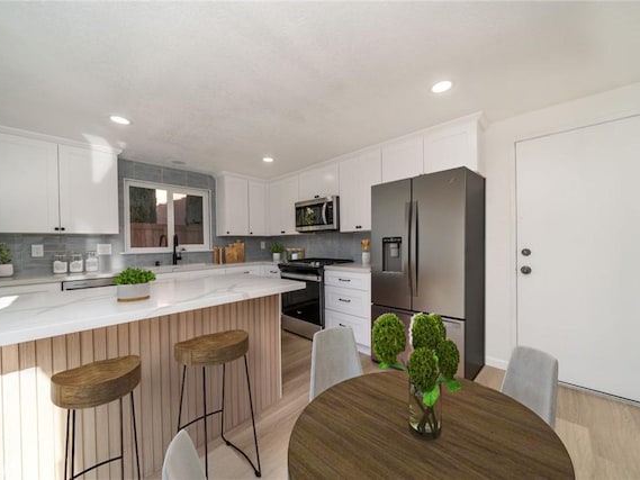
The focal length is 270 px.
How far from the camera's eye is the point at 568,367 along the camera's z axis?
220 cm

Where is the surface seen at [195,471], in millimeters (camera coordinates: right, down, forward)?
(-281, 525, 615)

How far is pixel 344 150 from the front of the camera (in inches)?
131

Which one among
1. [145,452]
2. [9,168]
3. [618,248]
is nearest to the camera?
[145,452]

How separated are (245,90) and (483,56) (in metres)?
1.58

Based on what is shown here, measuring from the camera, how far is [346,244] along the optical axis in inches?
157

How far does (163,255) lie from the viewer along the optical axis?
3.91 metres

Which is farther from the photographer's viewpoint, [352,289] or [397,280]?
[352,289]

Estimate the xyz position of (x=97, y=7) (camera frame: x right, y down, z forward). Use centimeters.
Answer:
(-104, -109, 129)

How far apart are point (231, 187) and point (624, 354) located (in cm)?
471

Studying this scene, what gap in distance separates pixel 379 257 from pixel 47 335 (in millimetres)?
2339

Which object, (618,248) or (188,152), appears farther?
(188,152)

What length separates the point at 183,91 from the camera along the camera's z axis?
1994 mm

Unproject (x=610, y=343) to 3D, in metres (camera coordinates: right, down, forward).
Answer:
(2.24, 0.80, 2.03)

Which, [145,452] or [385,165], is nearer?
[145,452]

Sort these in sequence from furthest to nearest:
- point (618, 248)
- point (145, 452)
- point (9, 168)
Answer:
1. point (9, 168)
2. point (618, 248)
3. point (145, 452)

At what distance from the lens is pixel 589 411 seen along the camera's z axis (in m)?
1.90

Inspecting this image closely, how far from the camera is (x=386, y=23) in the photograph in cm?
137

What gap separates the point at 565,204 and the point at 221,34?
281 cm

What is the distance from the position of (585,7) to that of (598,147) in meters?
1.26

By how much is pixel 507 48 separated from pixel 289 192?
129 inches

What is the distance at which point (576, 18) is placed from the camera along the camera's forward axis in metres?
1.35

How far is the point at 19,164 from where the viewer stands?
8.82 feet
